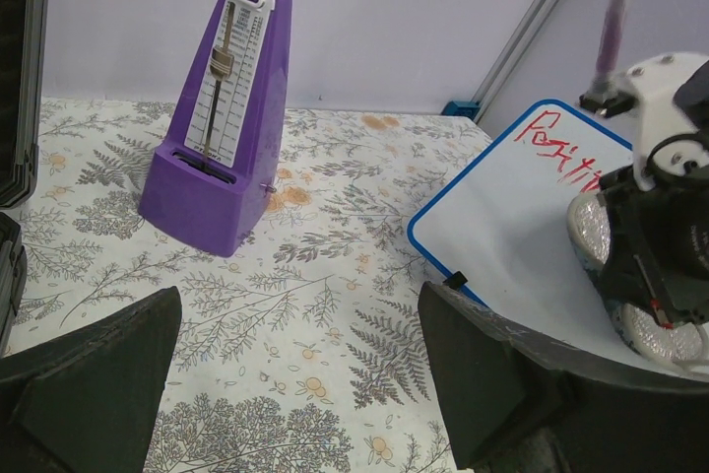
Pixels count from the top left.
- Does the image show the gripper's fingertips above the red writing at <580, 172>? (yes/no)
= No
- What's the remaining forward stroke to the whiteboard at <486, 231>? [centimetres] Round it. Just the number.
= 19
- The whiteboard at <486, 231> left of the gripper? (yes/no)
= No
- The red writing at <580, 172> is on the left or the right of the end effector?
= right
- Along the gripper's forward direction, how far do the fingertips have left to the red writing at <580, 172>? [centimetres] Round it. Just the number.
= 23
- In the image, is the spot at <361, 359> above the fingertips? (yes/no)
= No
